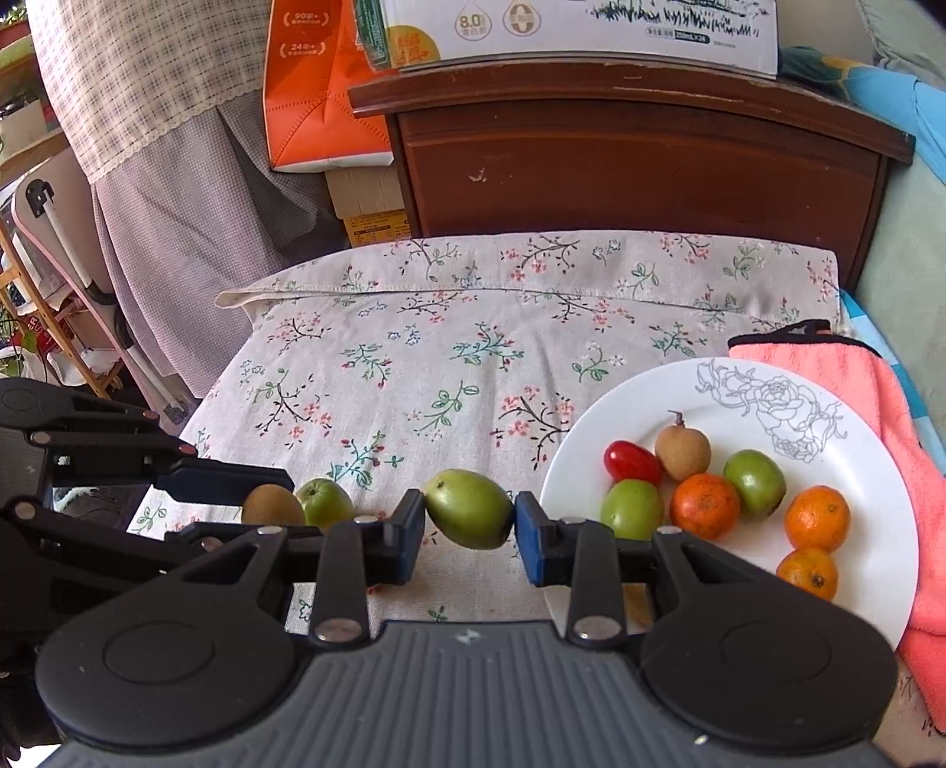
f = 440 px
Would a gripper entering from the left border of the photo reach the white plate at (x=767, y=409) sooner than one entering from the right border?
no
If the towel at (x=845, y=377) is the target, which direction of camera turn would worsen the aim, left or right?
left
